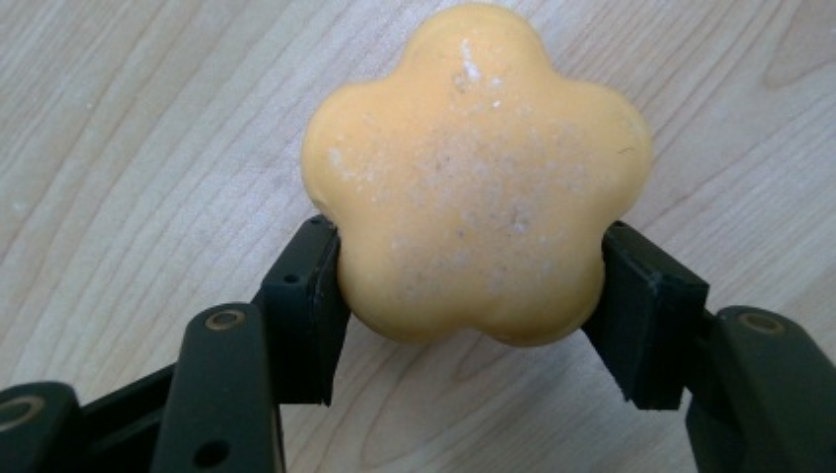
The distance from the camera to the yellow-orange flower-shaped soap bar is seven centimetres.
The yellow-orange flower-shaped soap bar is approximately six centimetres in width.
